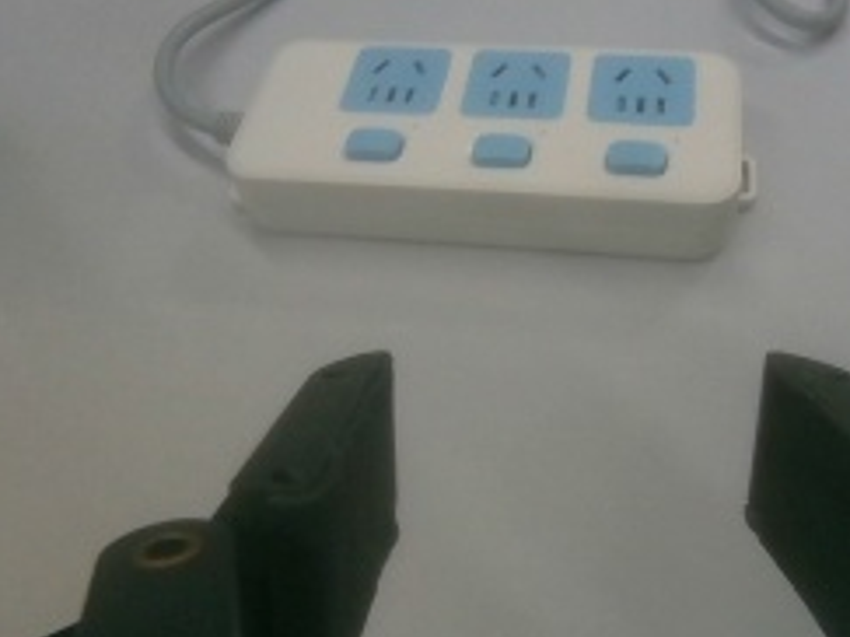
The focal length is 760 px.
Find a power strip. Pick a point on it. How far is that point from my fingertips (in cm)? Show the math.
Where the fingertips would meet: pixel (569, 401), depth ~ 11.2 cm
Power strip: pixel (543, 148), depth ~ 24.2 cm
Forward = object depth - fingertip depth = 24.2 - 11.2 = 13.0 cm
Right of the fingertips ~ 0.2 cm
Down from the fingertips ~ -7.3 cm
Total distance = sqrt(forward**2 + right**2 + down**2) = sqrt(13.0**2 + 0.2**2 + (-7.3)**2) = 14.9 cm
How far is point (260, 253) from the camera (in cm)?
26.6
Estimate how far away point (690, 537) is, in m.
0.205
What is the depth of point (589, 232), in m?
0.245
